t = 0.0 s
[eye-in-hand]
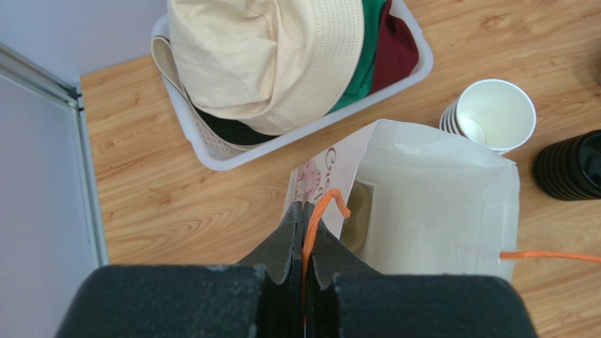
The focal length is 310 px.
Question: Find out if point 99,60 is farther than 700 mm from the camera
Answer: No

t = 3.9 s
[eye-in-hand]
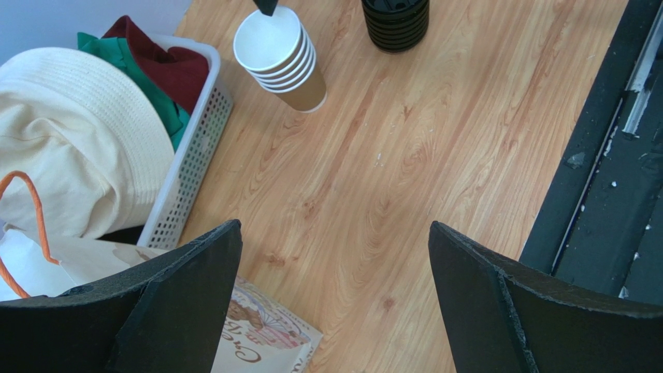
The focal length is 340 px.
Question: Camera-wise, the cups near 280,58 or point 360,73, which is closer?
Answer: The cups near 280,58, it seems.

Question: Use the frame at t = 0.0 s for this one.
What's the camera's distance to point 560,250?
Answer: Roughly 447 mm.

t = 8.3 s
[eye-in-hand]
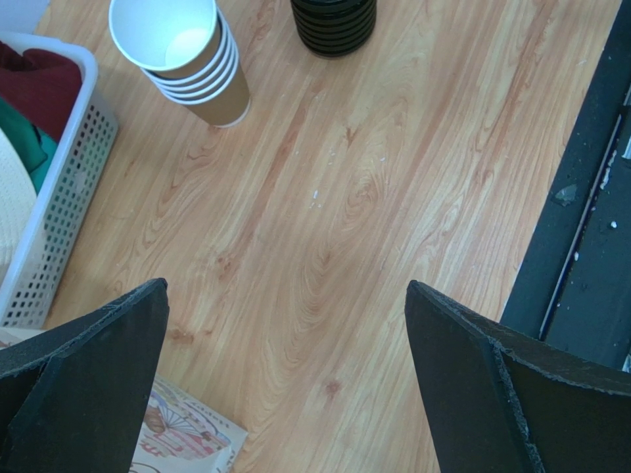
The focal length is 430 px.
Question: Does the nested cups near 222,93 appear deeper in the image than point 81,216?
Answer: No

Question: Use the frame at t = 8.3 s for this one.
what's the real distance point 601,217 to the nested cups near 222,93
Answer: Roughly 377 mm.

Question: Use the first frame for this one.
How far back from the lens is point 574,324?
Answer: 425 mm, roughly.

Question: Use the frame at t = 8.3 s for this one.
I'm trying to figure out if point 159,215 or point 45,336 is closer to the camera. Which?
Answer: The closer one is point 45,336.

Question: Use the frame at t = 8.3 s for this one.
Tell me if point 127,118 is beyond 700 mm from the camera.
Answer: No

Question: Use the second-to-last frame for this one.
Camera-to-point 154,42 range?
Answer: Around 497 mm.

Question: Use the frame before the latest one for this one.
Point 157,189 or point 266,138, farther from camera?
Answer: It's point 266,138.

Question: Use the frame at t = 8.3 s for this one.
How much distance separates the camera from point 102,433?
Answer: Maybe 93 mm.

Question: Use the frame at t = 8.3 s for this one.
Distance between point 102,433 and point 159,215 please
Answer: About 422 mm apart.

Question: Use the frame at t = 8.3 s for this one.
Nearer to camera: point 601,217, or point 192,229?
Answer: Closer: point 601,217

